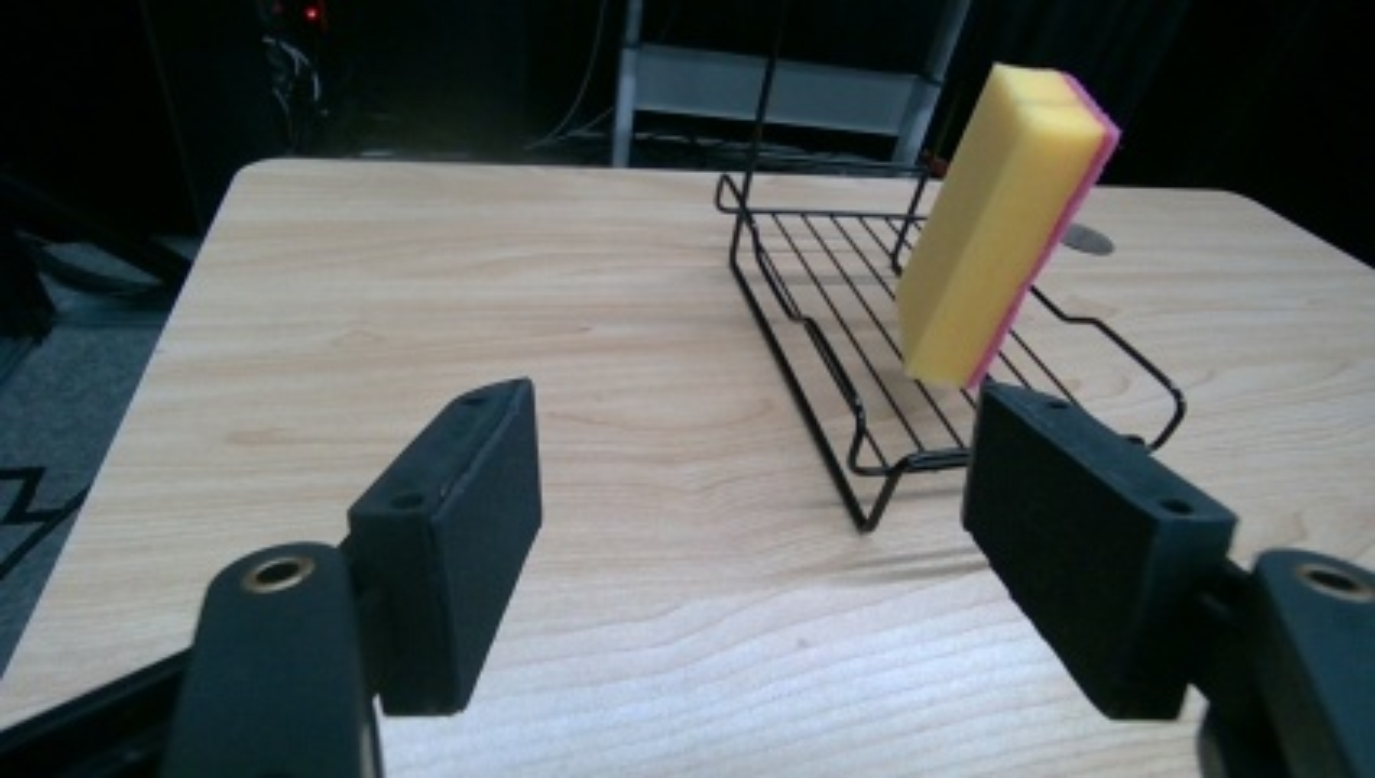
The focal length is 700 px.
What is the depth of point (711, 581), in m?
0.244
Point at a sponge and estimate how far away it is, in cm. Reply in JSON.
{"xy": [1039, 141], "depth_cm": 22.5}
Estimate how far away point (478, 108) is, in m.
1.488
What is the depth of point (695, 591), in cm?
24.0
